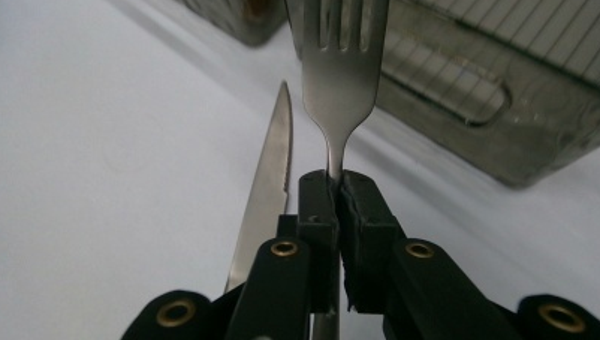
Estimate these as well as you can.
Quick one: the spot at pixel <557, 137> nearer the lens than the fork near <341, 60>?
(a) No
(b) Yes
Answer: a
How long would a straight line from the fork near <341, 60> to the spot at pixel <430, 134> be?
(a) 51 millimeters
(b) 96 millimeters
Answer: b
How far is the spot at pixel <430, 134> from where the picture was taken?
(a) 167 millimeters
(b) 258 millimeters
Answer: a
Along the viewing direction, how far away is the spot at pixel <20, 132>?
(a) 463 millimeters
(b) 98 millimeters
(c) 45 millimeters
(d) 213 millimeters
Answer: d
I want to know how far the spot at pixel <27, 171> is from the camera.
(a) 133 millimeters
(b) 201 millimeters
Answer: b
